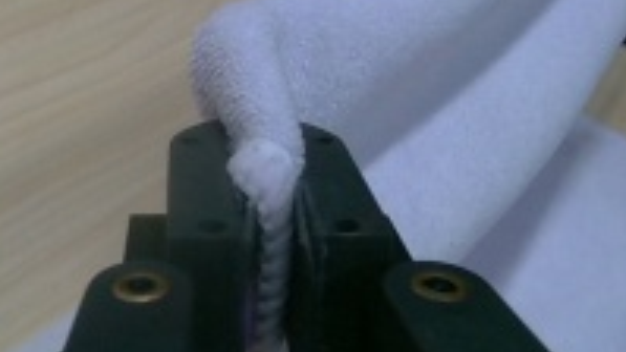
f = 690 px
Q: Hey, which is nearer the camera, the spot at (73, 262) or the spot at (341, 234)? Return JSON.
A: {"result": "spot at (341, 234)"}
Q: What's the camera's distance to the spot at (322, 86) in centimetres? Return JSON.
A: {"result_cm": 14.5}
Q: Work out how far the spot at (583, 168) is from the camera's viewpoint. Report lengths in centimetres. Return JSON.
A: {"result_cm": 39.7}
